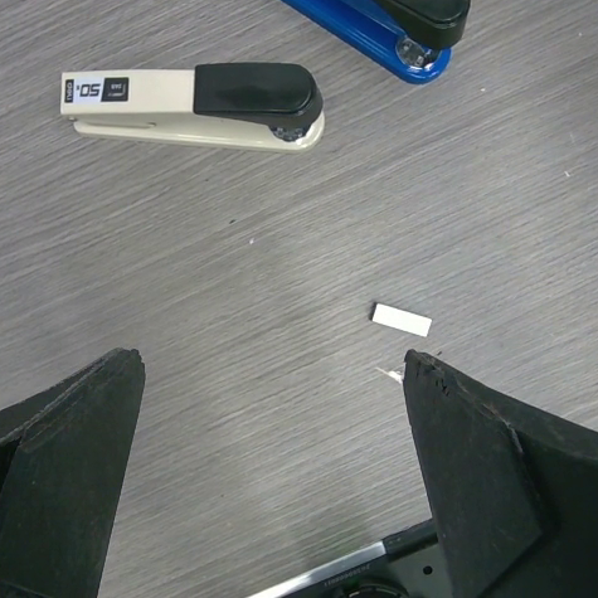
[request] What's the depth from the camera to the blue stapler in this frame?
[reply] around 26.1 centimetres
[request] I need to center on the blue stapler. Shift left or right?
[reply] right
